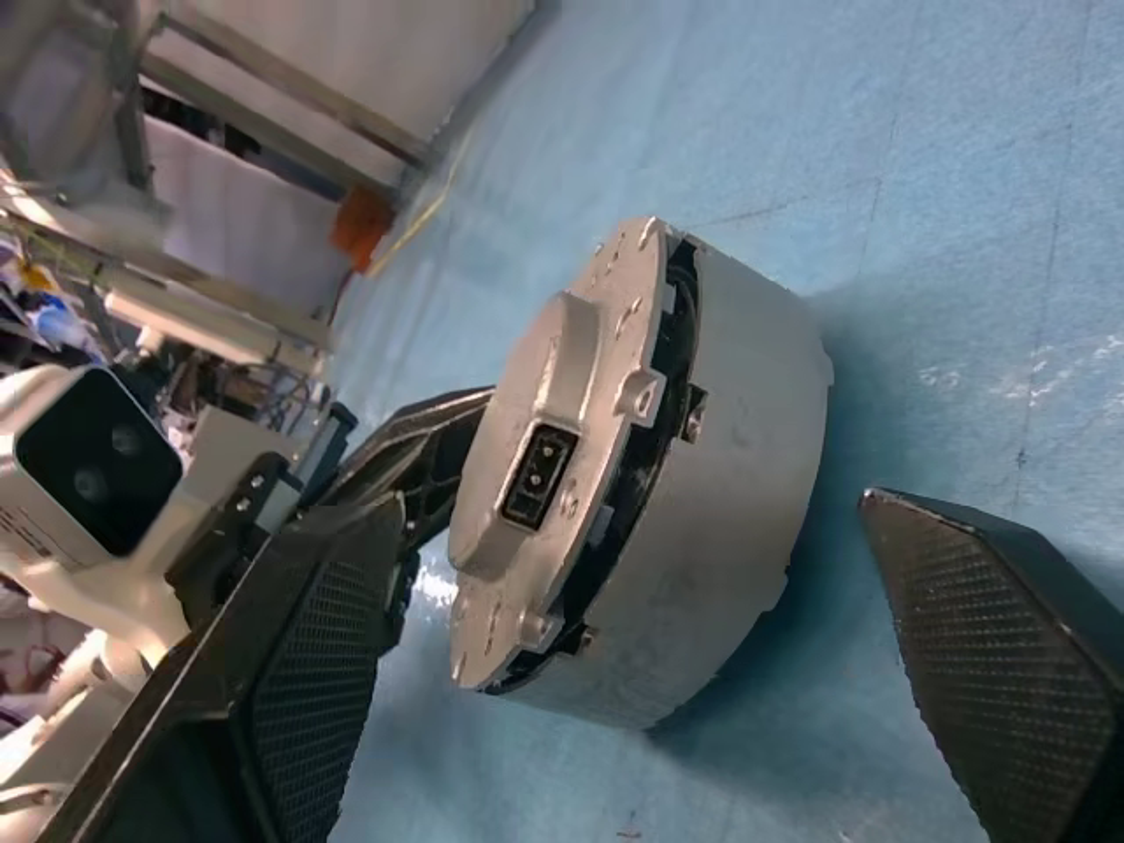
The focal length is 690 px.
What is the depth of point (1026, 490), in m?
0.10
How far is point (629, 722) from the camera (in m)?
0.12
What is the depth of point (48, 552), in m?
0.16
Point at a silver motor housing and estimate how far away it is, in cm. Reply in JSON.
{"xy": [703, 529], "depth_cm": 10.5}
